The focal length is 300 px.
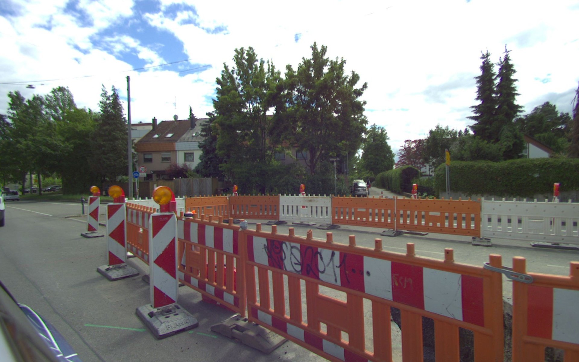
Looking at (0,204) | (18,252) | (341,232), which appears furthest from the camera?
(0,204)

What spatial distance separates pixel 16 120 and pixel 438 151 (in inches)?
2597

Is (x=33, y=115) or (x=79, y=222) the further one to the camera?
(x=33, y=115)

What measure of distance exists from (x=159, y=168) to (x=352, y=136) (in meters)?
28.8

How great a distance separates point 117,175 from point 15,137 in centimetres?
2027

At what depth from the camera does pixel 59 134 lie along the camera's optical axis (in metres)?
43.1

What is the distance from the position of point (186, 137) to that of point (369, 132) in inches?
1127

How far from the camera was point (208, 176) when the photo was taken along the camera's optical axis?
86.1 feet

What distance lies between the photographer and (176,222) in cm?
983

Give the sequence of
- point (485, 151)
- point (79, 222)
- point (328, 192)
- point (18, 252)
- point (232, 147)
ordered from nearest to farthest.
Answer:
point (18, 252), point (79, 222), point (485, 151), point (328, 192), point (232, 147)

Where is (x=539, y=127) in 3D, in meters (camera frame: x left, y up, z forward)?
(-46.50, 9.27, 54.90)

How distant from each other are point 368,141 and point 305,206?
505 inches

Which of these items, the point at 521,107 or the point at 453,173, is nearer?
the point at 453,173

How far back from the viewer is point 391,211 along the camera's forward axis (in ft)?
29.7

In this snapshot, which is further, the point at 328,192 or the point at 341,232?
the point at 328,192

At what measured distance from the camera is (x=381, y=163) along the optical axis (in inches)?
2689

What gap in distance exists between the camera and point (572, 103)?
15081mm

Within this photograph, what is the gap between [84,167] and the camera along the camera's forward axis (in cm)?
3910

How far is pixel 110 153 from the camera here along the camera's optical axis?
123 ft

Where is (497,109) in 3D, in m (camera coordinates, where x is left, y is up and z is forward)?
(-13.53, 4.33, 19.18)

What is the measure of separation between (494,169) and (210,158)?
20.5 meters

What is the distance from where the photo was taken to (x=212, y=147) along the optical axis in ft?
88.4

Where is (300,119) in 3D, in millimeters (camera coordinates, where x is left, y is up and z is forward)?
(-901, 3374, 17386)
